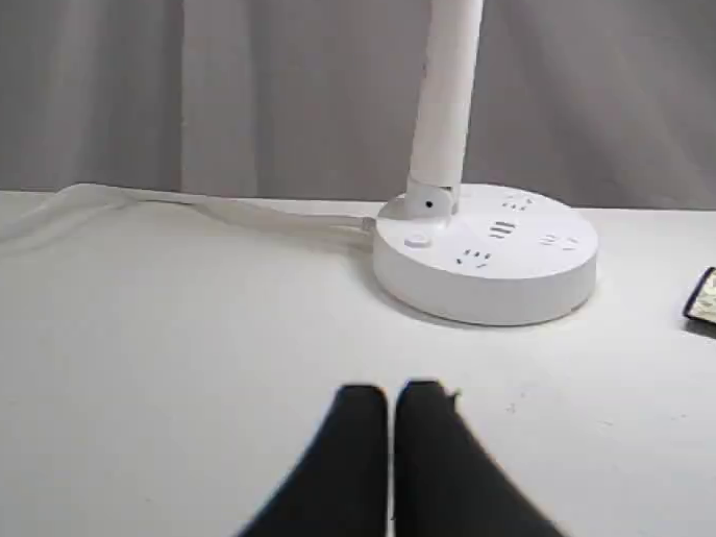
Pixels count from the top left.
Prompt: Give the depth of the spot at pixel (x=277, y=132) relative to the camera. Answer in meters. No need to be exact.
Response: 1.4 m

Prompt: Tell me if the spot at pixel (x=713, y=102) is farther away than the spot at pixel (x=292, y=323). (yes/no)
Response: Yes

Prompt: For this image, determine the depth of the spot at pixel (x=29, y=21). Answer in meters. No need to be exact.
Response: 1.4 m

